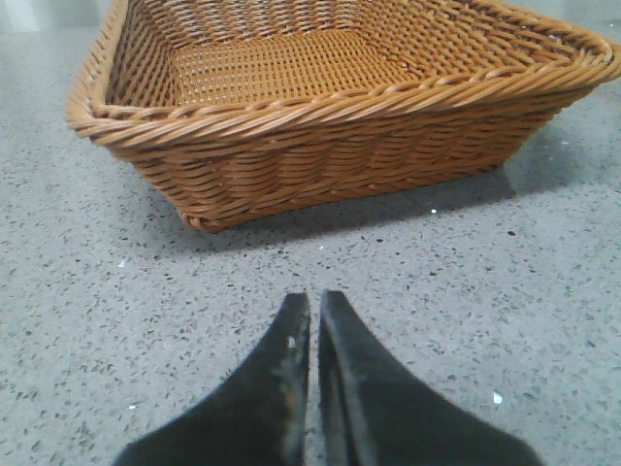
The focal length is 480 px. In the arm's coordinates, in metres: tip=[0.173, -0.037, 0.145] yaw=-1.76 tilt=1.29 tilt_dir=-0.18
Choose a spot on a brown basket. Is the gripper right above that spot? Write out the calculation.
Brown basket: at (255, 109)
Going straight down, the gripper lands at: (308, 436)
Offset right in the picture ≈ -0.020 m
Offset up in the picture ≈ 0.087 m
Picture right, in the arm's axes = (cos(yaw), sin(yaw)) = (cos(-1.76), sin(-1.76)) = (-0.188, -0.982)
Picture up, in the arm's axes = (-sin(yaw), cos(yaw)) = (0.982, -0.188)
Move = offset right × picture right + offset up × picture up = -0.020 × (-0.188, -0.982) + 0.087 × (0.982, -0.188) = (0.089, 0.003) m
Target = tip + move = (0.173, -0.037) + (0.089, 0.003) = (0.262, -0.034) m
Length of the move = √(0.089² + 0.003²) = 0.089 m
Lined up (within 0.02 m)? 0.089 ≥ 0.02, so no
